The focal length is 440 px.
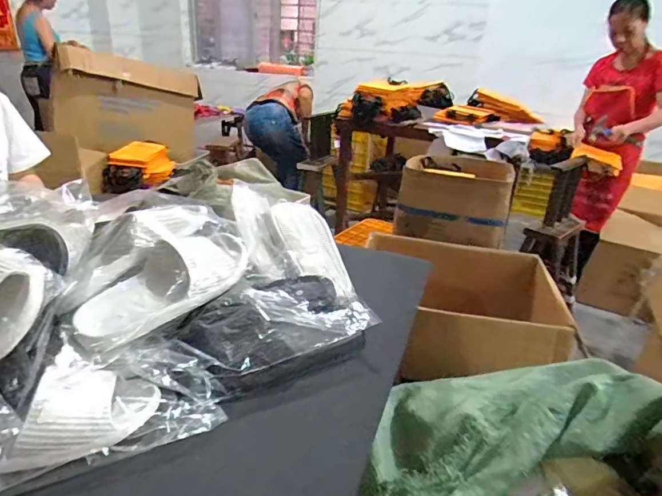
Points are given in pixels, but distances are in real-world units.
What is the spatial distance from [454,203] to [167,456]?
1345mm

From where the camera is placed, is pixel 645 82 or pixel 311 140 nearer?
pixel 645 82

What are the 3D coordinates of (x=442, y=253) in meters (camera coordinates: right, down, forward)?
(0.398, 0.019, 1.561)

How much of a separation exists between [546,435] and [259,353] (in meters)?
0.546

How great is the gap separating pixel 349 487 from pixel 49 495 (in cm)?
33.8

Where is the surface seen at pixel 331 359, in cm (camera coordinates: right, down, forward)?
(0.0, 16.2, 63.8)

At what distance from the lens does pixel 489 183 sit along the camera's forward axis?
1.466 metres

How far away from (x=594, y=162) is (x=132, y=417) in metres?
2.209

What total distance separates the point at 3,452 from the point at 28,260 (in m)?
0.202

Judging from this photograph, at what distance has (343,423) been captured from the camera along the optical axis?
2.011 feet

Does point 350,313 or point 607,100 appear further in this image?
point 607,100

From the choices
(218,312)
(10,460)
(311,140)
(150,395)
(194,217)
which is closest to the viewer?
(10,460)

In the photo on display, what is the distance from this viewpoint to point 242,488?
1.647 ft

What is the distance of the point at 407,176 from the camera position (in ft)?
5.341

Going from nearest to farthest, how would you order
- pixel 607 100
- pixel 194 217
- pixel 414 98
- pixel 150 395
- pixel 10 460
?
pixel 10 460
pixel 150 395
pixel 194 217
pixel 607 100
pixel 414 98

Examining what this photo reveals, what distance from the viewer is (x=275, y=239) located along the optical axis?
87.1 centimetres

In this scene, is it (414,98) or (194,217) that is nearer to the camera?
(194,217)

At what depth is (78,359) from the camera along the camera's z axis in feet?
1.782

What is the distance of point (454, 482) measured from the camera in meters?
0.776

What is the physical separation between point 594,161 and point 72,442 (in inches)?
88.99

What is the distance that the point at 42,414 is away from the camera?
0.475m

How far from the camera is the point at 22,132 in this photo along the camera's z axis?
1.209m

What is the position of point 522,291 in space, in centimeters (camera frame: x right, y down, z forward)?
(60.5, 13.7, 138.6)
